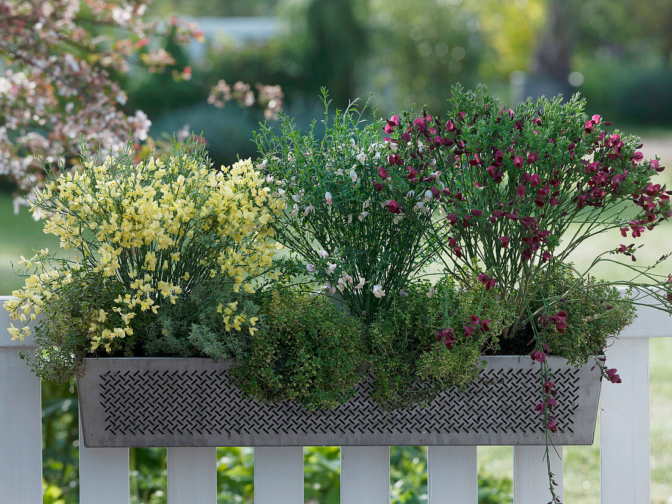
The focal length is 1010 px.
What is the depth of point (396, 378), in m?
1.494
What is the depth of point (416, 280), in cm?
161.5
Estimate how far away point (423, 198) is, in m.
1.496
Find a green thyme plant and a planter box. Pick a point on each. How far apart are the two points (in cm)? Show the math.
Green thyme plant: at (432, 341), depth ≈ 150.7 cm
Planter box: at (360, 421), depth ≈ 154.3 cm
Gap in the image plane ≈ 16.6 cm
Depth gap = 154.3 - 150.7 = 3.6 cm
Straight-line distance = √(gap in the image plane² + depth gap²) = √(16.6² + 3.6²) = 17.0 cm
